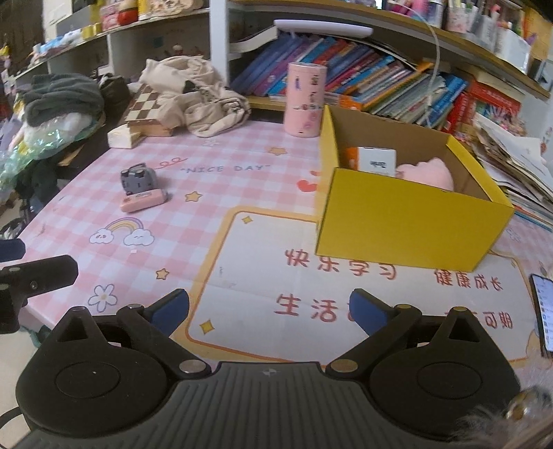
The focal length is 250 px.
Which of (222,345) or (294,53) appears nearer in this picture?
(222,345)

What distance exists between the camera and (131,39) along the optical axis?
641mm

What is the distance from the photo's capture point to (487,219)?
221 millimetres

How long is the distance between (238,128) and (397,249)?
461 mm

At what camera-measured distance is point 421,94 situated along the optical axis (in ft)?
1.76

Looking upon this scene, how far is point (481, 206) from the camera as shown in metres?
0.21

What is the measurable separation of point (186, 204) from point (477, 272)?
0.45 metres

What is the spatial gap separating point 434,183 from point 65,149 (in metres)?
0.78

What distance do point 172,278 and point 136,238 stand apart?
9.2 cm

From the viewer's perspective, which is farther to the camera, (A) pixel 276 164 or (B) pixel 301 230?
(A) pixel 276 164

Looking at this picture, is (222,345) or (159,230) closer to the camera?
(222,345)

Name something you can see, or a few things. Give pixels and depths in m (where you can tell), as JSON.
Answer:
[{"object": "yellow cardboard box", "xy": [411, 218], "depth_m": 0.243}, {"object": "phone", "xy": [544, 311]}, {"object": "pink plush", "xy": [430, 174], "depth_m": 0.339}, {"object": "white toothpaste box", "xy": [377, 161], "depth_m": 0.286}, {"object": "grey toy car", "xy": [137, 178], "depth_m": 0.359}, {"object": "pink case", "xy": [143, 200], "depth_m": 0.349}]

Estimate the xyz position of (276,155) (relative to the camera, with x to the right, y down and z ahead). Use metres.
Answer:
(0.018, -0.145, 0.486)

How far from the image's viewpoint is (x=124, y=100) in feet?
1.79

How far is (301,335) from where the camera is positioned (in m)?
0.23

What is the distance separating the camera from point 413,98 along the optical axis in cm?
55.2

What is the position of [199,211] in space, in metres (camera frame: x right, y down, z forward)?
(-0.096, -0.027, 0.358)

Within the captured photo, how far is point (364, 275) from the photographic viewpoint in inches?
11.22
